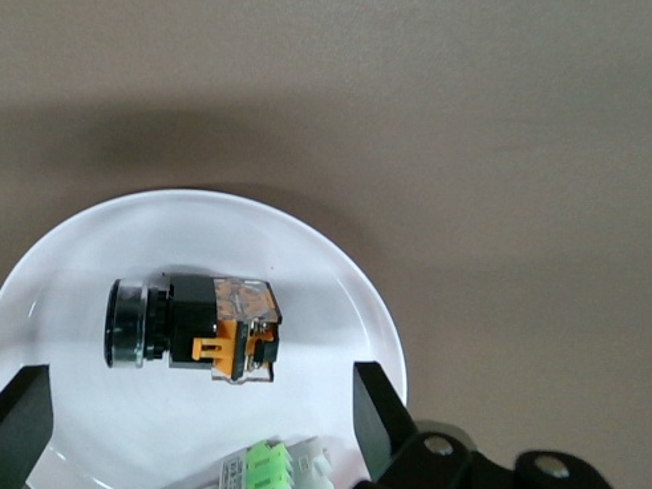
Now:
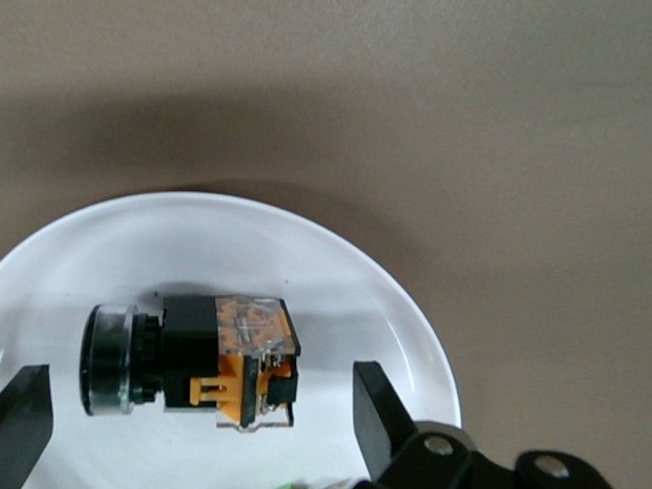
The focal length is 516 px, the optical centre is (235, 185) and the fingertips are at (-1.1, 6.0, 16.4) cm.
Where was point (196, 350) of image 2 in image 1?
[199, 316]
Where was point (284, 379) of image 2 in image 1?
[268, 342]
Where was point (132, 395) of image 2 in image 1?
[145, 351]
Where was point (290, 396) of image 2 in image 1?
[271, 357]
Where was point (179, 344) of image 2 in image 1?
[185, 311]
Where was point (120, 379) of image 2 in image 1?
[137, 338]
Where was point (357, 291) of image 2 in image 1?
[330, 279]
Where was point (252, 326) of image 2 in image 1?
[244, 300]
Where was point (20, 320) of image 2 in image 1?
[50, 292]
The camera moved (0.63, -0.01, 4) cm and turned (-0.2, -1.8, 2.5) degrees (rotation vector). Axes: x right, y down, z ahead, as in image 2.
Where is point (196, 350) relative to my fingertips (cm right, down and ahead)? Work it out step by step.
Match in image 1: (199, 316)
Lens distortion: small
Without the rotation = (199, 316) rotated by (0.2, 1.8, -2.5) degrees = (221, 315)
Disparity in y = 315 − 350 = -35 px
Pixels from centre = 315 − 185 = 130 px
Depth = (focal length × move down − pixels from centre × move ahead) ÷ disparity = (516 × (-0.01) − 130 × 4) ÷ (-35) = (-5.16 − 520) ÷ (-35) = -525.16 ÷ (-35) = 15.0 cm
Right of the camera = (x − centre x) × depth ÷ focal length = (196 − 235) × 15.0 ÷ 516 = -1.1 cm
Down from the camera = (y − centre y) × depth ÷ focal length = (350 − 185) × 15.0 ÷ 516 = 4.8 cm
Offset = (right, down, depth) − fingertips = (-1.1, 4.8, 15.0) − (-1.1, 6.0, 16.4) = (0.0, -1.2, -1.4) cm
Between the fingers? maybe
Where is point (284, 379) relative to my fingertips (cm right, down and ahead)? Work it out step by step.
Match in image 1: (268, 342)
Lens distortion: small
Without the rotation = (268, 342) rotated by (0.2, 1.8, -2.5) degrees = (291, 339)
Disparity in y = 339 − 379 = -40 px
Pixels from centre = 339 − 185 = 154 px
Depth = (focal length × move down − pixels from centre × move ahead) ÷ disparity = (516 × (-0.01) − 154 × 4) ÷ (-40) = (-5.16 − 616) ÷ (-40) = -621.16 ÷ (-40) = 15.5 cm
Right of the camera = (x − centre x) × depth ÷ focal length = (284 − 235) × 15.5 ÷ 516 = 1.5 cm
Down from the camera = (y − centre y) × depth ÷ focal length = (379 − 185) × 15.5 ÷ 516 = 5.8 cm
Offset = (right, down, depth) − fingertips = (1.5, 5.8, 15.5) − (-1.1, 6.0, 16.4) = (2.6, -0.2, -0.9) cm
Between the fingers? maybe
